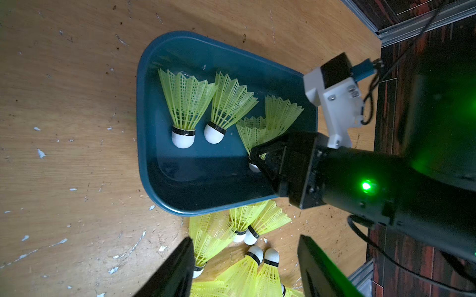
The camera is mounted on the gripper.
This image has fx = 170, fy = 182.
Am I to the right of the blue box near 200,180, meaning I should slide left?
[a] No
[b] Yes
b
Would you say the shuttlecock near 189,94 is left or right of the gripper?
[a] right
[b] left
b
How far away along the pointing direction is the shuttlecock near 189,94 from the gripper fingertips?
[a] 19.3 cm
[b] 7.0 cm
[c] 11.7 cm
[d] 32.0 cm
c
In the camera on the hand, the shuttlecock near 189,94 is how much up or down from the gripper center line?
[a] 5.8 cm down
[b] 5.8 cm up
b
What is the depth gap between the gripper fingertips and the blue box near 200,180, along the approach direction only?
[a] 3.6 cm
[b] 6.8 cm
[c] 12.8 cm
c
